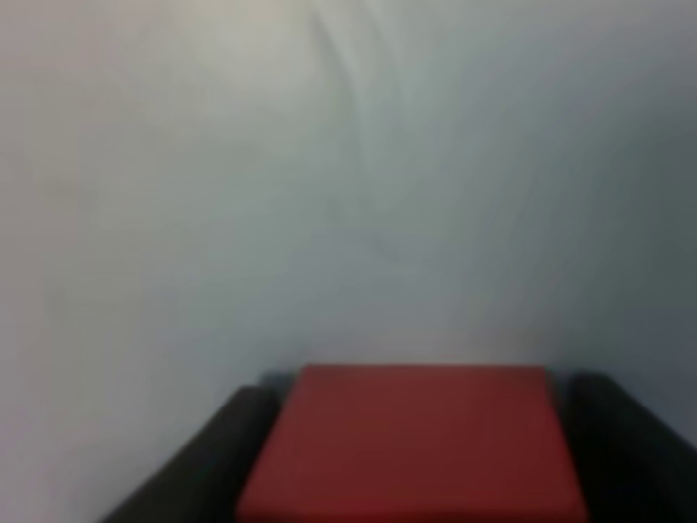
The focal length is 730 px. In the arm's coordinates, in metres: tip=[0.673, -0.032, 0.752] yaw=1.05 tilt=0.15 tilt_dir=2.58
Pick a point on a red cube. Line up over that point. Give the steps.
Red cube: at (414, 432)
Where the gripper would land: (415, 423)
Gap right in the image ~ 0.000 m
Gap up in the image ~ 0.007 m
Image right, in the arm's axes = (cos(yaw), sin(yaw)) = (cos(1.05), sin(1.05)) = (0.498, 0.867)
Image up, in the arm's axes = (-sin(yaw), cos(yaw)) = (-0.867, 0.498)
Move = gap right * image right + gap up * image up = 0.000 * (0.498, 0.867) + 0.007 * (-0.867, 0.498) = (-0.006, 0.003) m
Target = tip + move = (0.673, -0.032) + (-0.006, 0.003) = (0.667, -0.029) m
Length of the move = sqrt((-0.006)**2 + 0.003**2) = 0.007 m
Lined up before the move (within 0.02 m)? 0.007 < 0.02, so yes
